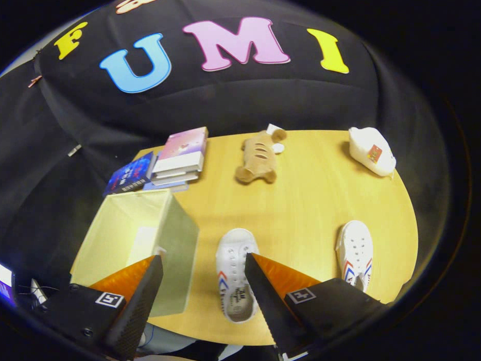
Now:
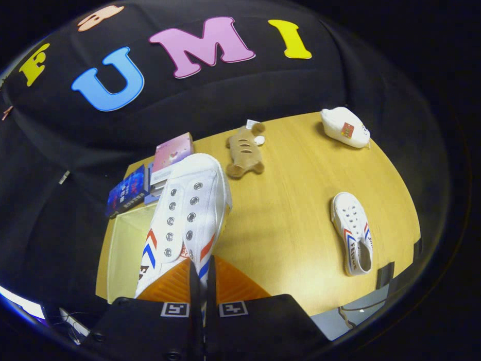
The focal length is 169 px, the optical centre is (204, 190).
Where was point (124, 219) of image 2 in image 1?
[114, 200]
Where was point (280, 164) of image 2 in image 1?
[294, 175]
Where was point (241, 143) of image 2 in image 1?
[257, 147]
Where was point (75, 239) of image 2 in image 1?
[68, 215]
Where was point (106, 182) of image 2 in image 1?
[114, 162]
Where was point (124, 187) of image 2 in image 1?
[128, 170]
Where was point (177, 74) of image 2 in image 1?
[205, 66]
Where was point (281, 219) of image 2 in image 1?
[280, 236]
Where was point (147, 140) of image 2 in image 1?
[162, 128]
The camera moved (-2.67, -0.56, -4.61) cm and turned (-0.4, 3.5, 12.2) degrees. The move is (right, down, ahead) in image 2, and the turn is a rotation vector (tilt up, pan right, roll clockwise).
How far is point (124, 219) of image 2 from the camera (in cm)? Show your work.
Same point in image 1: (114, 200)
Lens distortion: too large to triangulate
Estimated depth: about 39.0 cm
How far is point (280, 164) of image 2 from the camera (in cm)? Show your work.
Same point in image 1: (294, 175)
Lens distortion: too large to triangulate
Estimated depth: about 50.7 cm
